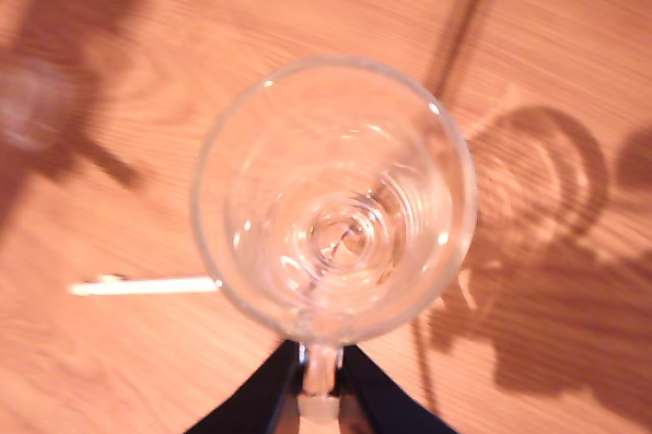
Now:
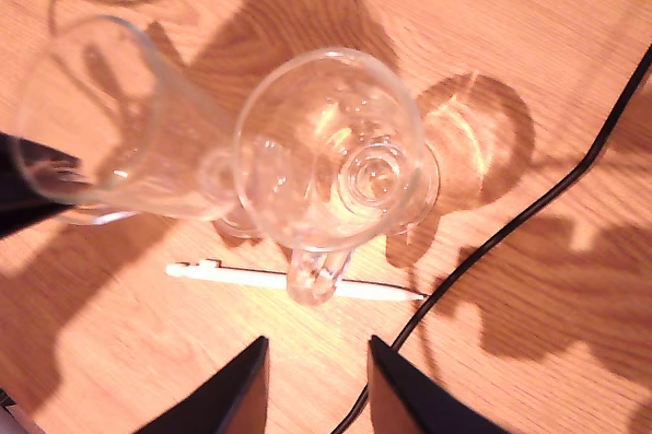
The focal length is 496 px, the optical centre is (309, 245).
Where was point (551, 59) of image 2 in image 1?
[389, 50]
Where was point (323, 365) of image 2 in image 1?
[224, 363]
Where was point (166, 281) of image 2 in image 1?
[74, 302]
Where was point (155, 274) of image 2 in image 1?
[64, 297]
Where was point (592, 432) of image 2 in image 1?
[474, 390]
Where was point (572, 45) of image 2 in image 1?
[405, 35]
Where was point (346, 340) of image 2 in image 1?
[243, 335]
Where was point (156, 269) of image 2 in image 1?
[66, 292]
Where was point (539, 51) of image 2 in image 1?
[379, 45]
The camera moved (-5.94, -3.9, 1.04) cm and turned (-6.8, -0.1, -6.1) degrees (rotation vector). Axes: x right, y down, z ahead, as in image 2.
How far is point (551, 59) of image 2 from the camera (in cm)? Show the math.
Same point in image 1: (389, 50)
Lens distortion: small
Without the rotation = (389, 50) rotated by (6.8, 0.1, 6.1) degrees = (419, -11)
Disparity in x = 419 - 551 = -132 px
Pixels from centre = 419 - 309 = 110 px
Depth = (focal length * move right - pixels from centre * move ahead) / disparity = (496 * (-5.94) - 110 * 1.04) / (-132) = (-2946.24 - 114.4) / (-132) = -3060.64 / (-132) = 23.2 cm
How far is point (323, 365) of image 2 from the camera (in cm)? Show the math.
Same point in image 1: (224, 363)
Lens distortion: small
Without the rotation = (224, 363) rotated by (6.8, 0.1, 6.1) degrees = (218, 293)
Disparity in x = 218 - 323 = -105 px
Pixels from centre = 218 - 309 = -91 px
Depth = (focal length * move right - pixels from centre * move ahead) / disparity = (496 * (-5.94) - (-91) * 1.04) / (-105) = (-2946.24 - (-94.64)) / (-105) = -2851.6 / (-105) = 27.2 cm
